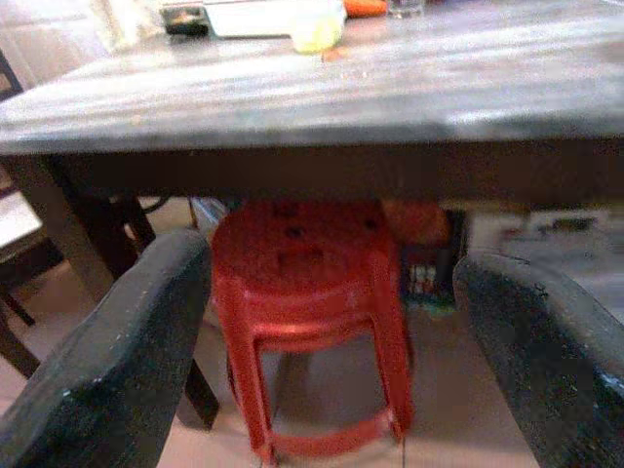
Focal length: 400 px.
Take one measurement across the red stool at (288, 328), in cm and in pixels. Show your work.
Physical size ≈ 28.0 cm
Edges: (224, 339), (402, 310)
Apparent size = √((402 − 224)² + (339 − 310)²) = 180 px
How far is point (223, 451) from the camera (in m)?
0.842
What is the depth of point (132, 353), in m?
0.061
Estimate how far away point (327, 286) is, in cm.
54.2
